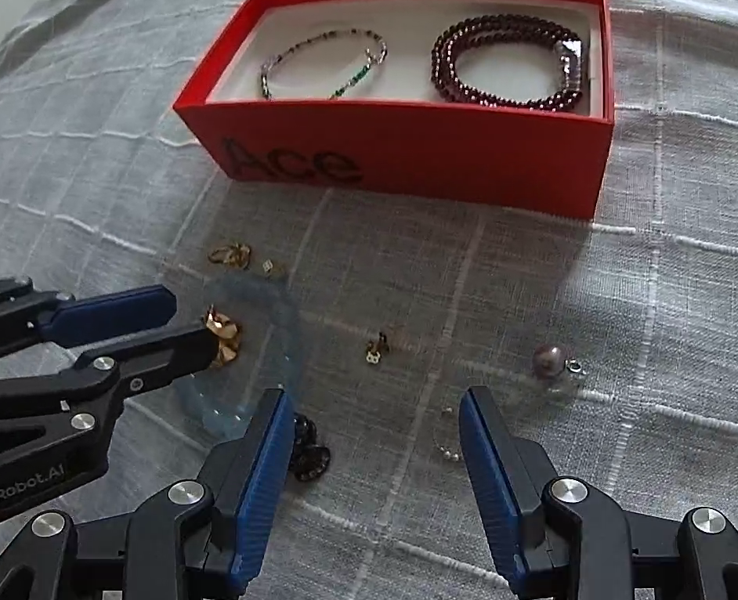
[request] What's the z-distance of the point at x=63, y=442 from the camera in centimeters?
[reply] 10.0 centimetres
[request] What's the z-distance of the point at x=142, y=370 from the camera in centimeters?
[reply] 14.5 centimetres
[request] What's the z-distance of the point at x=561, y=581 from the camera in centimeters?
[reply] 6.6 centimetres
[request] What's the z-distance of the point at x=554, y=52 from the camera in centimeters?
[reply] 16.8 centimetres
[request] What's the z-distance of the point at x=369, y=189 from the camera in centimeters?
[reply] 21.0 centimetres
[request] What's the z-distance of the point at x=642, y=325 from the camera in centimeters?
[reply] 15.4 centimetres
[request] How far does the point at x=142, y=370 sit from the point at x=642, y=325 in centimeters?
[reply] 17.2 centimetres
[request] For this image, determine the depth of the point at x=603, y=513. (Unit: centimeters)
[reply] 7.1 centimetres
